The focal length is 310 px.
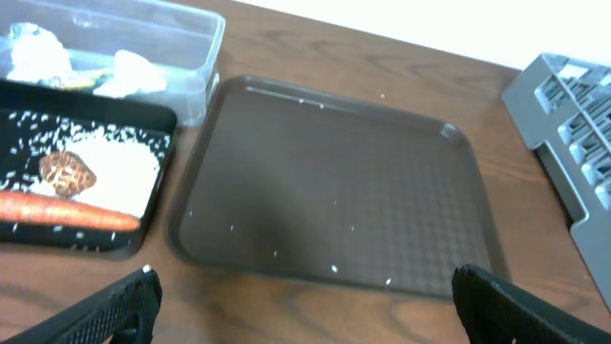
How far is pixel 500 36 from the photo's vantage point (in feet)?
2.180

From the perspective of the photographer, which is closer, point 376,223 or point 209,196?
point 209,196

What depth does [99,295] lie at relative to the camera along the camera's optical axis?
72 millimetres

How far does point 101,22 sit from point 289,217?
38.0cm

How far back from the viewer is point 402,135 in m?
0.498

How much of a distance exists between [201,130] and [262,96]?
0.114 m

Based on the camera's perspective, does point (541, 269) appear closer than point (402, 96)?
Yes

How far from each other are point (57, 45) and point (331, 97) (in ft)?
1.186

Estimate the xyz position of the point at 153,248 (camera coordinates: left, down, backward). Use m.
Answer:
(0.160, 0.079, -0.318)

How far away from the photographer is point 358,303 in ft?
1.090

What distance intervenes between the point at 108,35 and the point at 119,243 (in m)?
0.314

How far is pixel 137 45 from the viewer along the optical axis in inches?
17.74

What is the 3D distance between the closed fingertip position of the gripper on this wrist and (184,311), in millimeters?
249

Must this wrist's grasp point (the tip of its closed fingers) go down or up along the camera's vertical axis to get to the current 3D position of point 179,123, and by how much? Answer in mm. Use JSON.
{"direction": "up", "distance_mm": 98}

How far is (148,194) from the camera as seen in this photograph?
34.4 cm

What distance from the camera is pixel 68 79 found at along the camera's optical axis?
0.367 meters

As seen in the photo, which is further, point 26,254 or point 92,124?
point 92,124

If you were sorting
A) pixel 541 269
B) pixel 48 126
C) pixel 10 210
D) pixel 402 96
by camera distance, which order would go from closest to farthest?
pixel 10 210
pixel 48 126
pixel 541 269
pixel 402 96

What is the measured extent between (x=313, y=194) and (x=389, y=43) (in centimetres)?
43.5

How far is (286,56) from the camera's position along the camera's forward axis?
55.4cm

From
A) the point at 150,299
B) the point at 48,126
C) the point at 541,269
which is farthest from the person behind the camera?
the point at 541,269

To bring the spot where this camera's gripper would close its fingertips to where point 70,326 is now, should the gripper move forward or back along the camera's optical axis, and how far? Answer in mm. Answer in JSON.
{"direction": "back", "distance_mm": 35}

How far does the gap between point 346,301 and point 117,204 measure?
0.265 m

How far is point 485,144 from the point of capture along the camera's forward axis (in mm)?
534

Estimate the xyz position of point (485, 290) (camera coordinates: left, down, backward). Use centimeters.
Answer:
(-4.6, 3.1, -8.0)

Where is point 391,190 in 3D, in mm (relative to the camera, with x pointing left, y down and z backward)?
(-116, 25, -427)

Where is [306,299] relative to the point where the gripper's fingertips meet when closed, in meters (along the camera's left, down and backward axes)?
(0.000, 0.099, -0.228)
